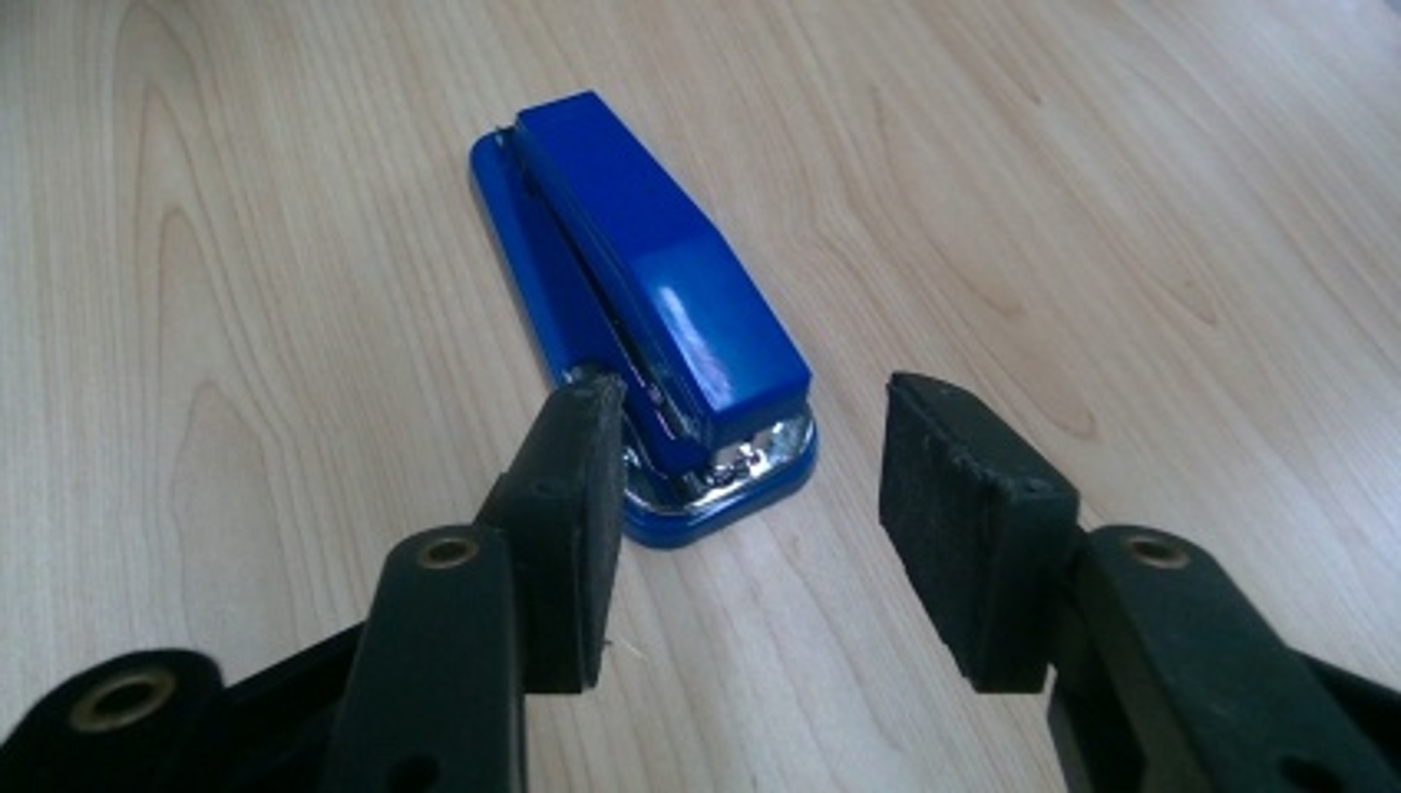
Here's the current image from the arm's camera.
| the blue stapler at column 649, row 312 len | 11.6 centimetres |
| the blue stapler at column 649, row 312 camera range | 15.1 centimetres |
